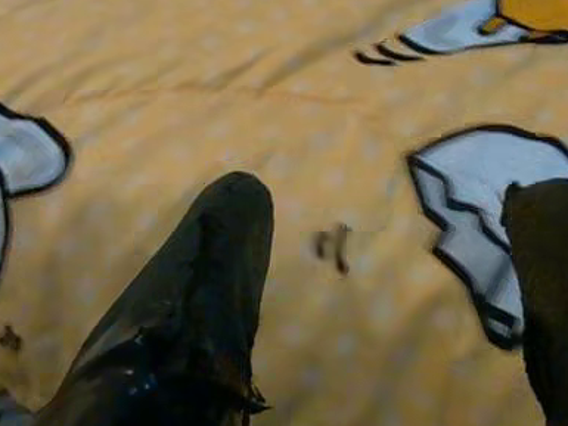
Estimate the camera's range to the spot at pixel x=102, y=90.
Answer: about 14.6 inches
Estimate the true distance between the spot at pixel x=33, y=165 and the spot at pixel x=310, y=285.
Answer: about 6.8 inches
Estimate how far from the lens the spot at pixel x=323, y=193 is.
Answer: about 11.9 inches
dist the spot at pixel x=381, y=167 to the spot at pixel x=472, y=106?
Answer: about 2.6 inches
At what distance from the camera does the spot at pixel x=472, y=106 appear?
Answer: about 12.5 inches
How far does the camera sit from the spot at pixel x=310, y=285?
Answer: about 11.3 inches
Please estimate how far the spot at pixel x=323, y=193 lies from the spot at pixel x=102, y=90.
Answer: about 6.3 inches
